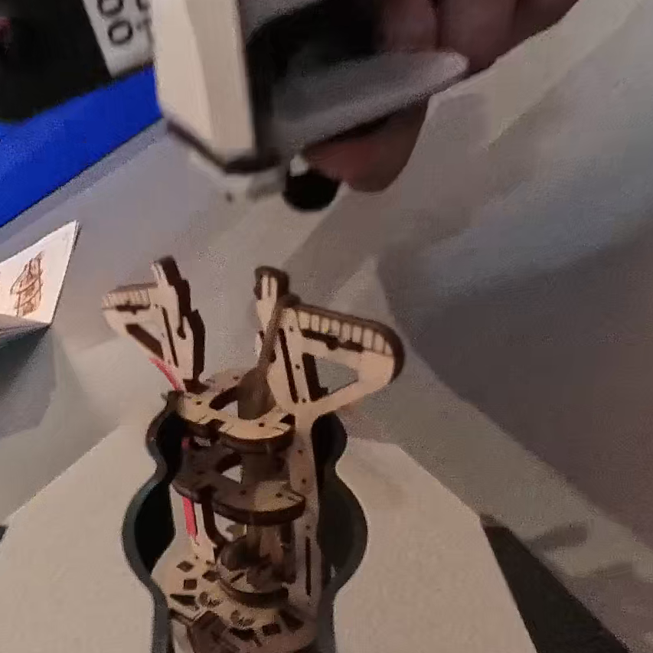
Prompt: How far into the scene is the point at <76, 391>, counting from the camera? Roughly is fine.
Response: 31 cm

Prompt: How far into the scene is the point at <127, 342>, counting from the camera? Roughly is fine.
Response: 31 cm

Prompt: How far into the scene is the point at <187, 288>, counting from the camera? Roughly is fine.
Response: 12 cm

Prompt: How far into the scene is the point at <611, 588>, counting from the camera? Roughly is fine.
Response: 15 cm

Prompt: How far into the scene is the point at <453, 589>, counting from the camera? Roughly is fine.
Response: 8 cm

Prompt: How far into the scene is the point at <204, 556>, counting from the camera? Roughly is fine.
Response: 14 cm

